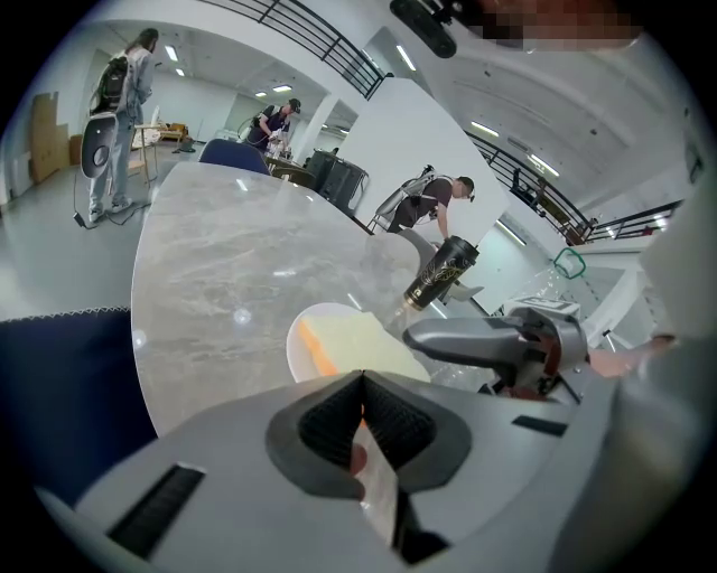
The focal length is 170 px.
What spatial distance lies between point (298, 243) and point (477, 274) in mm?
5117

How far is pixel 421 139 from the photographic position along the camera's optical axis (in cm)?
237.4

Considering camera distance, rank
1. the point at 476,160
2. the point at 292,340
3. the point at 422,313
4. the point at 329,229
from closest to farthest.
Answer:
the point at 292,340 → the point at 422,313 → the point at 329,229 → the point at 476,160

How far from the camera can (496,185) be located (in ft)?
6.517

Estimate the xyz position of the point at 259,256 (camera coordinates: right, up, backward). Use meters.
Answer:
(-0.159, 0.050, -0.241)

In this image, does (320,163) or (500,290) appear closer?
(320,163)

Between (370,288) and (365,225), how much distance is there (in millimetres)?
3321

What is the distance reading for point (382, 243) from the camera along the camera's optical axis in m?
0.780

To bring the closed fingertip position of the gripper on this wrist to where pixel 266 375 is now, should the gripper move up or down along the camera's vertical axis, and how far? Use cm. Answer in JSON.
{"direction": "down", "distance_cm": 2.7}

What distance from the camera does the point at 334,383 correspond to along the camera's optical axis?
89 mm

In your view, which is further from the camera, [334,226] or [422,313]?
[334,226]

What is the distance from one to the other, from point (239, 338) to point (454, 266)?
386 millimetres

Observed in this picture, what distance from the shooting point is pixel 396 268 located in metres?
0.560

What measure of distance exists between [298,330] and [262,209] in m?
0.341

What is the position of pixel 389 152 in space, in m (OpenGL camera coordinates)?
(0.562, 2.665, -2.762)

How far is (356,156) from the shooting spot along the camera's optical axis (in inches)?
123.95

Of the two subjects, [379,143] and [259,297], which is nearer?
[259,297]

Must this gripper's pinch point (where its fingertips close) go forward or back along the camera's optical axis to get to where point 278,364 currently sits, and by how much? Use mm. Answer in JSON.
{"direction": "forward", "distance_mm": 40}

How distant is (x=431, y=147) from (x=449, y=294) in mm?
2684

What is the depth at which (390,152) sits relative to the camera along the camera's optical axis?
108.27 inches

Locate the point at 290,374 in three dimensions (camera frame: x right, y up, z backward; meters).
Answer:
(-0.069, -0.085, -0.149)

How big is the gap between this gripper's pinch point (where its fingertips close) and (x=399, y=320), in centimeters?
23.5

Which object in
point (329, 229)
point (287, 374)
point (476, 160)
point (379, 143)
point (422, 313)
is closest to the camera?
point (287, 374)

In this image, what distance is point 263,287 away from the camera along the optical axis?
20.7 centimetres

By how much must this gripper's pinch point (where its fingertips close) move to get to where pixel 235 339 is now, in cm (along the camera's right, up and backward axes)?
(-13.0, 0.3, -3.1)

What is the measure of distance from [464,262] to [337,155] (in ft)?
14.621

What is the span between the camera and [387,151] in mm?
2776
